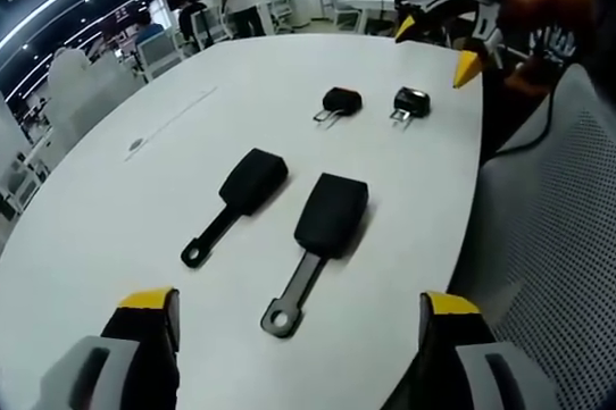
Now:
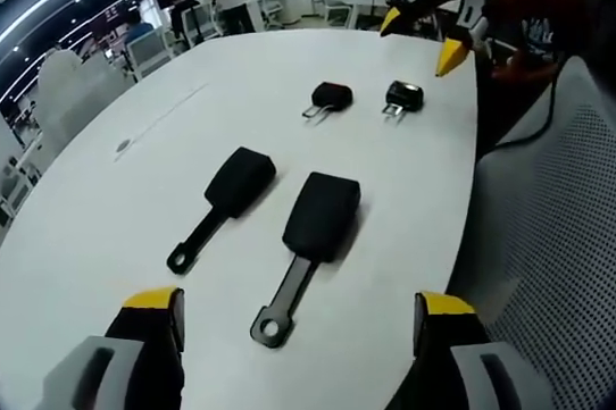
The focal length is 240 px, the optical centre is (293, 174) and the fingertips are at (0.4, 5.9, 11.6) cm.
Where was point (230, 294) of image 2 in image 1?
[241, 287]
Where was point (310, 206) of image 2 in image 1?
[321, 205]
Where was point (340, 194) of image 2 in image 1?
[349, 195]
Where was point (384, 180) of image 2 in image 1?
[392, 182]
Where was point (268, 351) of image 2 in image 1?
[278, 341]
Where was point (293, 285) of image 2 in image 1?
[303, 279]
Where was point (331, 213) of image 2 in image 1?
[340, 212]
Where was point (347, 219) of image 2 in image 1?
[355, 218]
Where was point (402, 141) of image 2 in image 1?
[409, 145]
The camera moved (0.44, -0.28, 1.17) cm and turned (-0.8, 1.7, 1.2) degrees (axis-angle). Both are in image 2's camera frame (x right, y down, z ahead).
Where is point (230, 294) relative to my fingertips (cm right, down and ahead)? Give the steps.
In image 1: (241, 287)
Lens distortion: too large to triangulate
Depth ~ 18.1 cm
Right of the camera ~ -5.4 cm
Down from the camera ~ 10.2 cm
Offset = (right, down, depth) - fingertips = (-5.4, 10.2, 18.1) - (0.4, 5.9, 11.6) = (-5.8, 4.3, 6.5) cm
Would closing now pinch that exact spot? no
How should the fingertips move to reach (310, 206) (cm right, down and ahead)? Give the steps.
In image 1: (321, 205)
Lens distortion: small
Without the rotation = (321, 205) rotated by (0.8, -1.7, -1.2) degrees = (314, 201)
Disparity in y = 201 - 206 = -5 px, too small to triangulate
Depth ~ 19.5 cm
Right of the camera = (x - centre x) * depth / focal length = (310 - 293) * 19.5 / 240 = 1.4 cm
Down from the camera = (y - centre y) * depth / focal length = (206 - 174) * 19.5 / 240 = 2.6 cm
Offset = (right, down, depth) - fingertips = (1.4, 2.6, 19.5) - (0.4, 5.9, 11.6) = (1.0, -3.3, 7.9) cm
Would closing now pinch that exact spot? no
